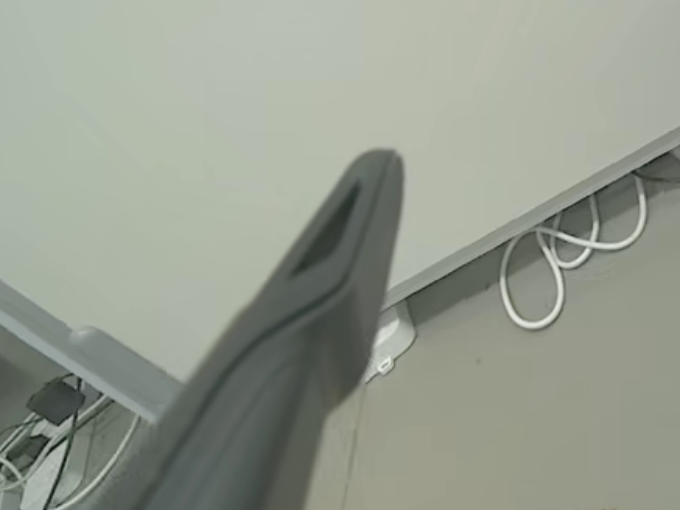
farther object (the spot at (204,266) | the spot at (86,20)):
spot at (204,266)
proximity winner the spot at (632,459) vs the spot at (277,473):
spot at (277,473)
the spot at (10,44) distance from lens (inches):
29.5
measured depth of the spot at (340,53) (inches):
27.9
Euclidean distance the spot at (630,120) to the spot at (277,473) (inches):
28.1
